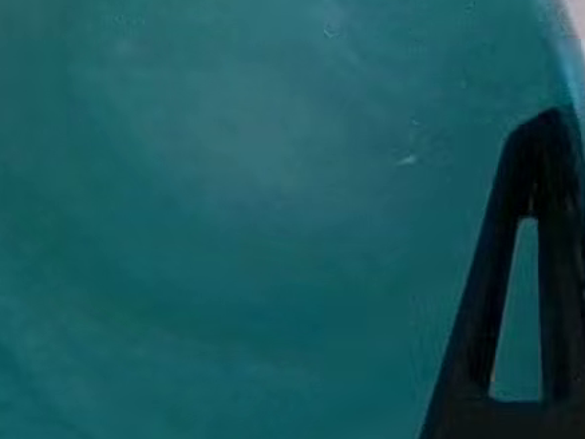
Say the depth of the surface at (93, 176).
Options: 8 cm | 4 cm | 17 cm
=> 17 cm
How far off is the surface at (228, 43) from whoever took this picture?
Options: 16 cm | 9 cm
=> 16 cm
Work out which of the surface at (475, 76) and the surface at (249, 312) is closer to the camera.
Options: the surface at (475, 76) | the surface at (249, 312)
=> the surface at (475, 76)
